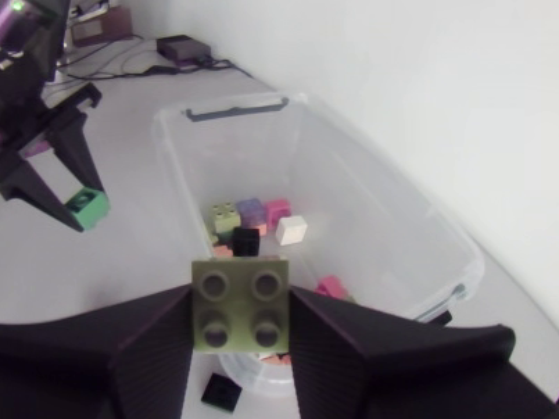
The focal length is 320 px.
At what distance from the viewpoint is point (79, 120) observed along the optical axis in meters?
0.219

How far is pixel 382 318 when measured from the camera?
0.064 m

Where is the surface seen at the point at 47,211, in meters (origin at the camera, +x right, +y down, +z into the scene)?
(-0.180, 0.002, 0.199)

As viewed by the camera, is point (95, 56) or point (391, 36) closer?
point (391, 36)

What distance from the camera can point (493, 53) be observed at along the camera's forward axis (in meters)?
0.340

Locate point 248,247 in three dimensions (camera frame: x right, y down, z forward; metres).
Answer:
(-0.036, 0.046, 0.374)

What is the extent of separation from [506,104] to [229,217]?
0.431 metres

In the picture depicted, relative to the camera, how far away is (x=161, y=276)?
358 mm

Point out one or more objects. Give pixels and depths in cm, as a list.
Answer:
- olive brick (243, 301): 9.6 cm
- container (371, 212): 29.9 cm

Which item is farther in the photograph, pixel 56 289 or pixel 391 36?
pixel 391 36

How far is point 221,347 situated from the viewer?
0.304ft

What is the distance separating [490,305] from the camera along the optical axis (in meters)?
0.374

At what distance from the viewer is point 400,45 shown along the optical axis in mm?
469

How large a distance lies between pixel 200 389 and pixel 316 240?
0.222 m

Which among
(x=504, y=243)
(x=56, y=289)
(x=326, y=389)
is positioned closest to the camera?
(x=326, y=389)

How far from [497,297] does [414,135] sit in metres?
0.313

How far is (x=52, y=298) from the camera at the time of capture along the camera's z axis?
0.304 meters

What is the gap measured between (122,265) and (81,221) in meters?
0.161
